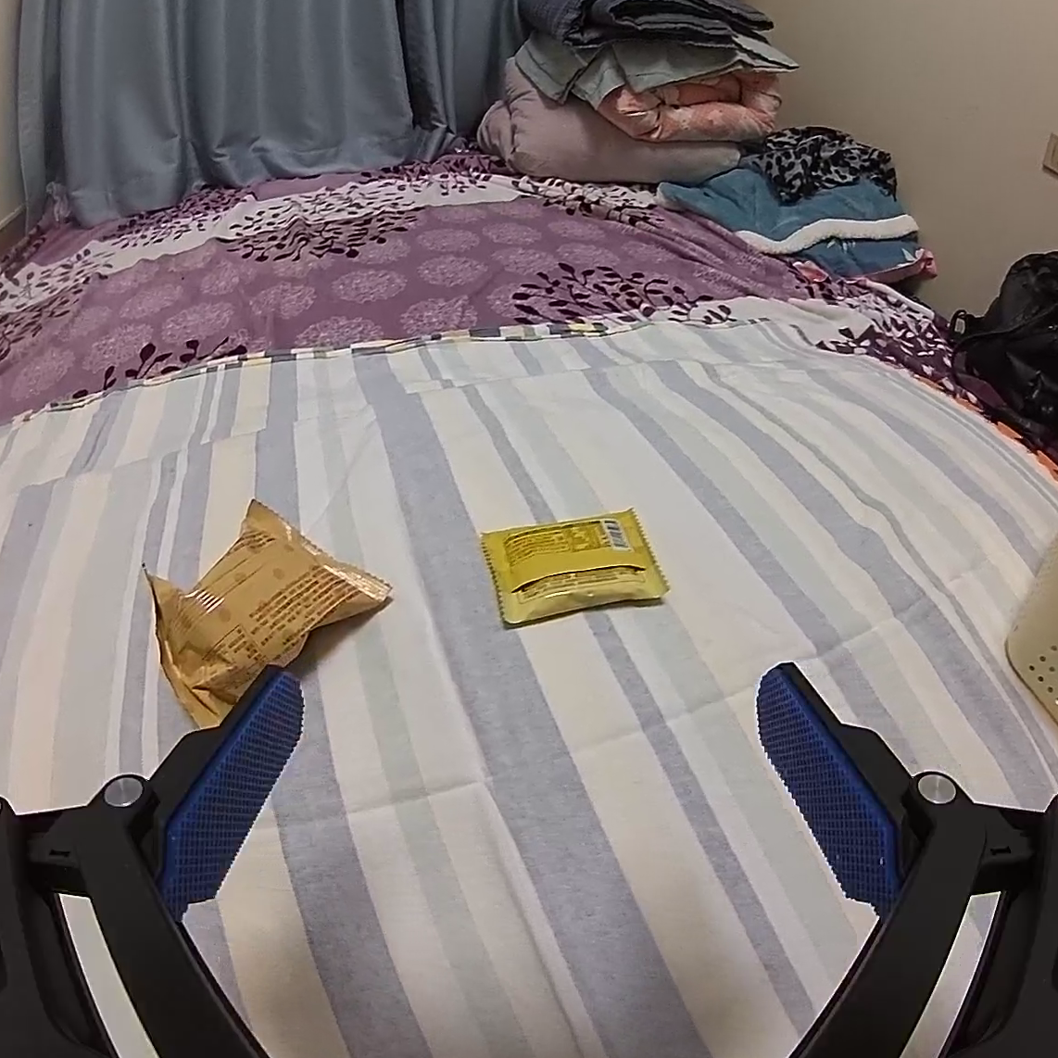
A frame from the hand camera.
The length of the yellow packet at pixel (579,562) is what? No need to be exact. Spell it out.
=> eight centimetres
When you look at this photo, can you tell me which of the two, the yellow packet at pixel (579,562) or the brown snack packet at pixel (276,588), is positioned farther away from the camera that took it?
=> the yellow packet
